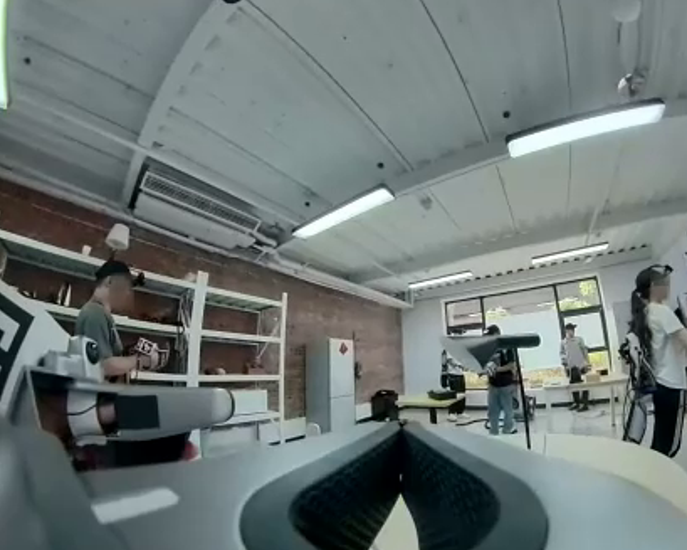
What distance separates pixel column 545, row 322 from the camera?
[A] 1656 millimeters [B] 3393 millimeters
B

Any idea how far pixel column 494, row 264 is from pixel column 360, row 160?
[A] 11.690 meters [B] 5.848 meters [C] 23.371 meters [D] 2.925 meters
D

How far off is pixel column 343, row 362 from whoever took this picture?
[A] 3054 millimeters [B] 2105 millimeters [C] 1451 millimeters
A

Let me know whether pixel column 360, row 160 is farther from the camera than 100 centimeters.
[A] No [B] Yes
B

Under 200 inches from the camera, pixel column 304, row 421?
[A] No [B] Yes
B

